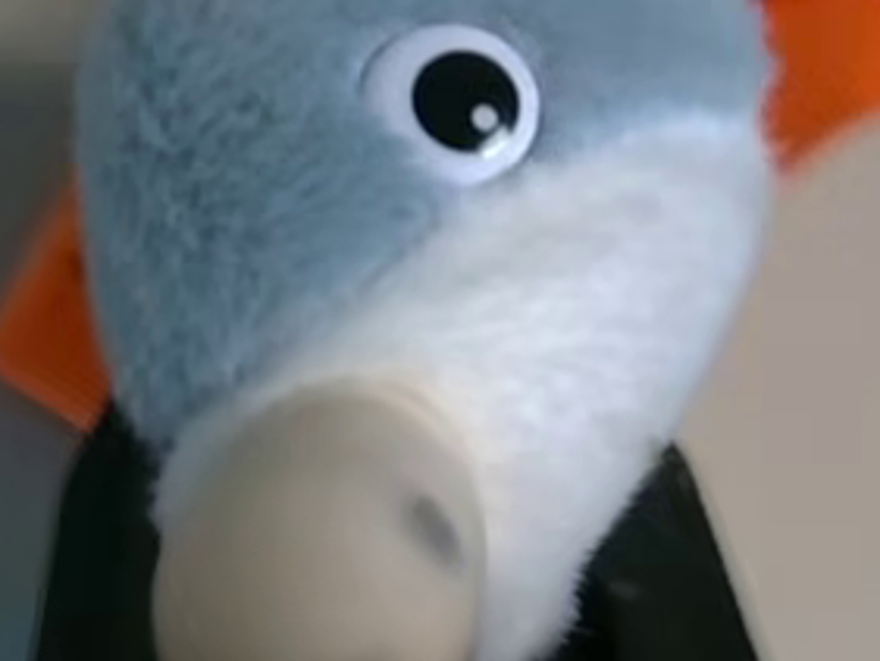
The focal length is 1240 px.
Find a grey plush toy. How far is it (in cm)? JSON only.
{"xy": [424, 79], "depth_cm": 7.9}
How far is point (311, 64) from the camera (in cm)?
8.1
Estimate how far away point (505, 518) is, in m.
0.079
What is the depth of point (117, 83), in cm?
8.7
